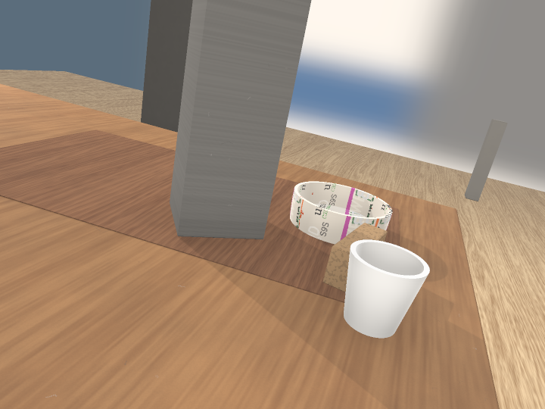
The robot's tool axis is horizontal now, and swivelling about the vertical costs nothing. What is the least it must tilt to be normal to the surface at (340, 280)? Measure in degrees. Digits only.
0

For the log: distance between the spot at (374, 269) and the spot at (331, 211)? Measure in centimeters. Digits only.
13.4

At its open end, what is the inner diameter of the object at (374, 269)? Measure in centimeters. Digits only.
4.1

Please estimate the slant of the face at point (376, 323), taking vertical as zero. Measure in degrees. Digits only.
9

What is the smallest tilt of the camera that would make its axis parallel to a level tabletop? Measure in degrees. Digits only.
20

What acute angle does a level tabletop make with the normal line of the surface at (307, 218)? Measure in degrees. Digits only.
3

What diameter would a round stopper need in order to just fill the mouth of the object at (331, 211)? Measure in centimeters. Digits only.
9.0

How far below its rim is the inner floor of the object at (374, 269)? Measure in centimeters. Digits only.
4.4

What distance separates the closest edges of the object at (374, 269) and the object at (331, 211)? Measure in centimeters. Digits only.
8.7

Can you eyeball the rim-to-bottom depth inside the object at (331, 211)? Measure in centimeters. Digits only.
2.4

